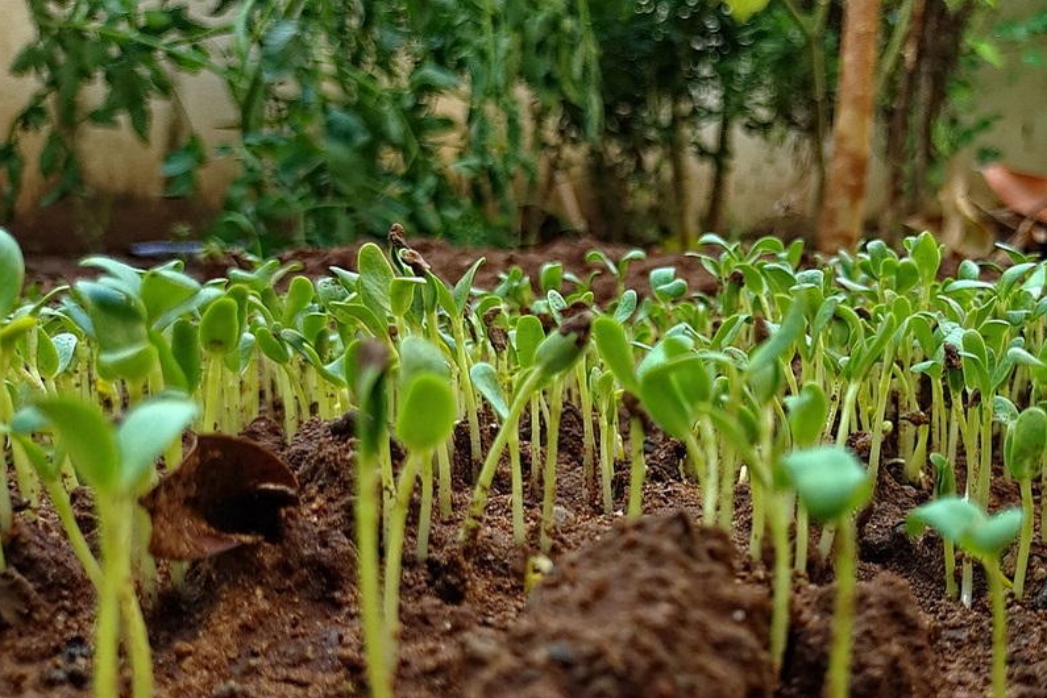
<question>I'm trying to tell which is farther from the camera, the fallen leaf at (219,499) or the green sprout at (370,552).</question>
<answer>fallen leaf</answer>
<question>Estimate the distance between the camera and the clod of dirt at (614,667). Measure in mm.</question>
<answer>209</answer>
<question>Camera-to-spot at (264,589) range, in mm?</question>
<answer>272</answer>
